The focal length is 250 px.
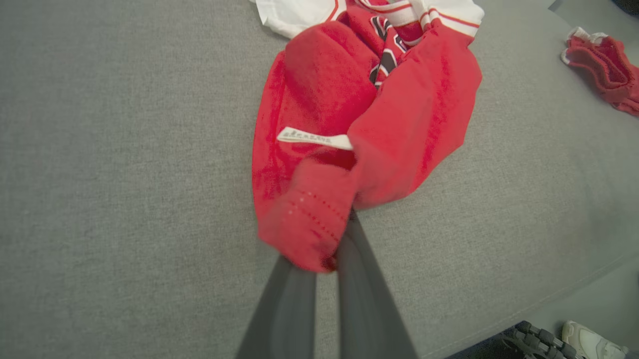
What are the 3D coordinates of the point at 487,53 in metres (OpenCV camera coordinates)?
(0.213, -0.156, 0.304)

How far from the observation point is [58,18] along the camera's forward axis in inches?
7.63

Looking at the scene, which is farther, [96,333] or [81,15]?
[81,15]

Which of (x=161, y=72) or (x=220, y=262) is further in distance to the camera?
(x=161, y=72)

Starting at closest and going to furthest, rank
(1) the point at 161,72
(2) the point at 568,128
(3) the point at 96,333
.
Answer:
1. (3) the point at 96,333
2. (1) the point at 161,72
3. (2) the point at 568,128

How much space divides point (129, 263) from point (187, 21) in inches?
8.22

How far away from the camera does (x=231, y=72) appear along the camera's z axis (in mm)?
206

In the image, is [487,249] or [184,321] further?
[487,249]

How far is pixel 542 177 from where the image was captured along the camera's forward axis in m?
0.25

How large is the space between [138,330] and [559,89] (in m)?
0.51

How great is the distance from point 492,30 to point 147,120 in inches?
16.99

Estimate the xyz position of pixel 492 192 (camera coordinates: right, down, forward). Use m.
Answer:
(0.160, 0.017, 0.225)

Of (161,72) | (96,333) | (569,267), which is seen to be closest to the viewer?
(96,333)

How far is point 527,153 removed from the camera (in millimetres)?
254

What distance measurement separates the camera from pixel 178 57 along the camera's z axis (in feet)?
0.66

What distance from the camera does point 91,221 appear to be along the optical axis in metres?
0.15

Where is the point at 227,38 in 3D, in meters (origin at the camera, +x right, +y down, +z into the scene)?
(-0.085, -0.125, 0.220)

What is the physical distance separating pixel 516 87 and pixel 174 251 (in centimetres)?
39.0

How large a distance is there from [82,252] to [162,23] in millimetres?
197

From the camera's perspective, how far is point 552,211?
0.24m

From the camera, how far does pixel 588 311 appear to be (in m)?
0.58

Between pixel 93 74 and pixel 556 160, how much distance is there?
452 millimetres

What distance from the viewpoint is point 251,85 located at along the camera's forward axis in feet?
0.67
